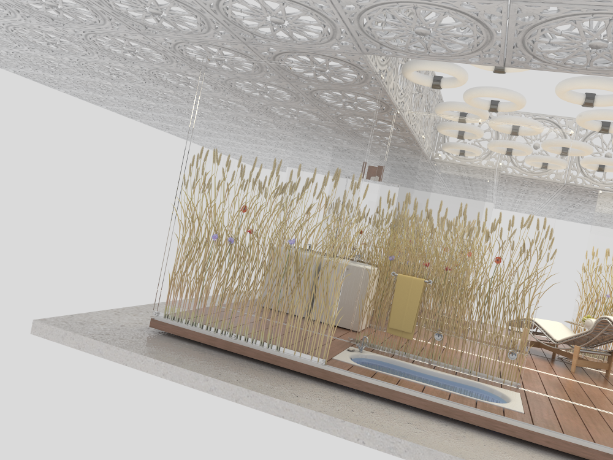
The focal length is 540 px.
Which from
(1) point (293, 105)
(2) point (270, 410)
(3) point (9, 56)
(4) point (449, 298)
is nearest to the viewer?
(2) point (270, 410)

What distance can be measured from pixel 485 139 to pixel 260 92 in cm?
237

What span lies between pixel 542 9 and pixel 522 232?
2594 millimetres

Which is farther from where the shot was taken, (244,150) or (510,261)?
(510,261)

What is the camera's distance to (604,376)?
711 cm

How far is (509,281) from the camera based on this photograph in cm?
548

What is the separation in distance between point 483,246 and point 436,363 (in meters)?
1.31

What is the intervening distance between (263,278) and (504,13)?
288 cm

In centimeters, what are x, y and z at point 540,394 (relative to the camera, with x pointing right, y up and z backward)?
(231, -162, -539)

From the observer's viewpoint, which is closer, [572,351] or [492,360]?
[492,360]

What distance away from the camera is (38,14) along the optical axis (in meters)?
5.75

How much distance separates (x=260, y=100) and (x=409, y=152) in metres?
1.77

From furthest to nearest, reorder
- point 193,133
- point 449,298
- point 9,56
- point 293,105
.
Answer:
point 9,56, point 449,298, point 193,133, point 293,105

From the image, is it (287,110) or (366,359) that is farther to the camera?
(366,359)

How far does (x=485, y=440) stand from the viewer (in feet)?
13.7

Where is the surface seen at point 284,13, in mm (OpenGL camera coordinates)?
(-178, 1717, -4308)

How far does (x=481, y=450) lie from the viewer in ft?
13.0

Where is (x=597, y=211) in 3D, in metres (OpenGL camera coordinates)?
(4.60, 0.29, -8.62)

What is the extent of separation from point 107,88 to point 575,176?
854cm

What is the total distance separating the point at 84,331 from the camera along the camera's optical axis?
492 centimetres

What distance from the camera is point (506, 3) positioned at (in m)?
3.41

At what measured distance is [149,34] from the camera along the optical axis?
18.5 feet

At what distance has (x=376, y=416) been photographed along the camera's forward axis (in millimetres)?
4234
